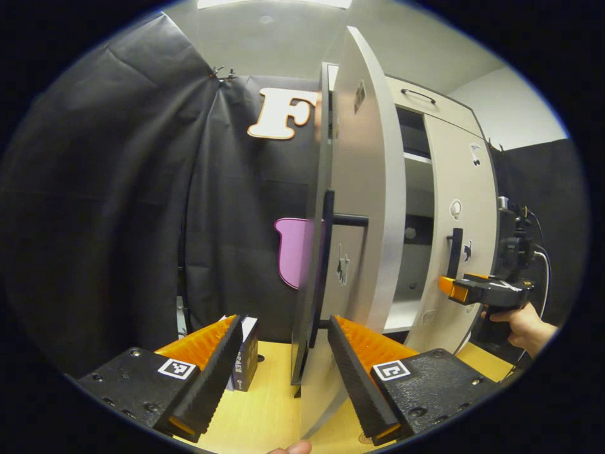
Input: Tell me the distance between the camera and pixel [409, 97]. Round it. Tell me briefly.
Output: Approximately 38 cm.
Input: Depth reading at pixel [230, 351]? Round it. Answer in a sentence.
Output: It's roughly 10 cm from the lens.
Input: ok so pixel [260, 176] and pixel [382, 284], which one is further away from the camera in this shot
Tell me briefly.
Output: pixel [260, 176]
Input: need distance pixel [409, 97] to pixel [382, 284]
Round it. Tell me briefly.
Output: Approximately 57 cm.
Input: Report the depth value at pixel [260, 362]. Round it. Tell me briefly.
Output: Estimated at 57 cm.
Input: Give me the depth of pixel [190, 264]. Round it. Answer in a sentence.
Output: It's 60 cm away.
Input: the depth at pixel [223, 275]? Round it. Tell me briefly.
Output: About 67 cm from the camera.
